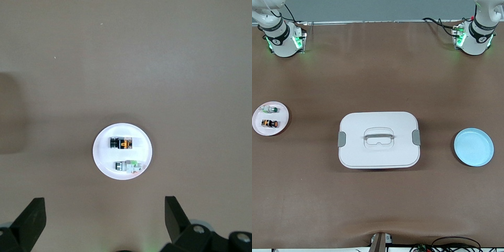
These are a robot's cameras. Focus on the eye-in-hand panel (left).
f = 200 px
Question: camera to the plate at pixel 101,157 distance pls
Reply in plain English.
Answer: About 649 millimetres.

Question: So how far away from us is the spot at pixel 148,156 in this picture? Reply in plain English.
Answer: Depth: 643 millimetres.

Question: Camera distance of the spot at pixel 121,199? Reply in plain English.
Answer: I'd estimate 681 millimetres.

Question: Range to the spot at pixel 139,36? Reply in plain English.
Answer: The depth is 585 millimetres.

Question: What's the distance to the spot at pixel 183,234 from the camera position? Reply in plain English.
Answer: Around 104 millimetres.

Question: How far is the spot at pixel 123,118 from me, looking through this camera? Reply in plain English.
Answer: I'd estimate 630 millimetres.

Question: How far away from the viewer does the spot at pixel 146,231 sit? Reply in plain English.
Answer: About 706 millimetres from the camera.

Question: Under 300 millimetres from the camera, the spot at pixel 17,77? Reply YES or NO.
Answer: NO.

